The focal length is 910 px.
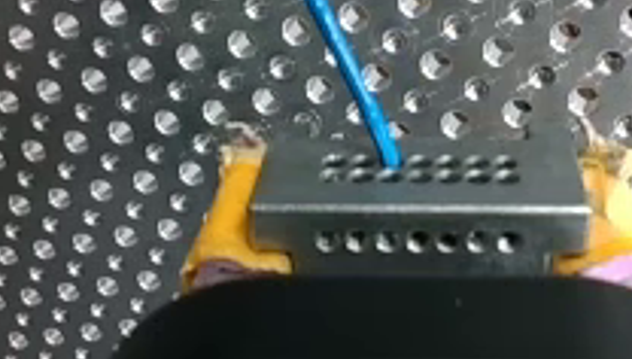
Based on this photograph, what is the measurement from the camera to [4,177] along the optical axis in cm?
38.9

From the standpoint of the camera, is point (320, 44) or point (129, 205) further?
point (129, 205)

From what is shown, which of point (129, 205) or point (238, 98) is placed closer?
point (238, 98)

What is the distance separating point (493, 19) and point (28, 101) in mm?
187

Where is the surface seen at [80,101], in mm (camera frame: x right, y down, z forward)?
(-88, -29, 356)

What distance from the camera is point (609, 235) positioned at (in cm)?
11.3

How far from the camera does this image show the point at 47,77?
356mm

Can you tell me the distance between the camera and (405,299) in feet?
0.286

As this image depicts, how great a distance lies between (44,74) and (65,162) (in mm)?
38

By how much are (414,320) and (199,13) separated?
0.816 feet

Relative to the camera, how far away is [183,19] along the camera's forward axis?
321 mm

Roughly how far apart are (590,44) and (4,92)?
0.748ft

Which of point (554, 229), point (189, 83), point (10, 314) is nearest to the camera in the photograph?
point (554, 229)

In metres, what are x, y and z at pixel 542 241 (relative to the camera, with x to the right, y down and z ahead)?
(0.028, 0.008, 0.110)

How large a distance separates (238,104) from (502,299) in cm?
25.0

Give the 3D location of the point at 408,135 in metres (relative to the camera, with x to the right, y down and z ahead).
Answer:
(0.031, -0.015, 0.307)

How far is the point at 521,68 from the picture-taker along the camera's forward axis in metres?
0.280

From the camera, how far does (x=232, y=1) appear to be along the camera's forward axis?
31.0cm

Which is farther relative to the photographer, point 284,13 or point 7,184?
point 7,184

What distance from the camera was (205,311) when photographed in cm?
8.8

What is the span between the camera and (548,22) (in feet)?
0.886

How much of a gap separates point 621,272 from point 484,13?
0.176 m

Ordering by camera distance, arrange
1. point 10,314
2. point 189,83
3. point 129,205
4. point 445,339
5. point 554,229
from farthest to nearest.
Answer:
1. point 10,314
2. point 129,205
3. point 189,83
4. point 554,229
5. point 445,339
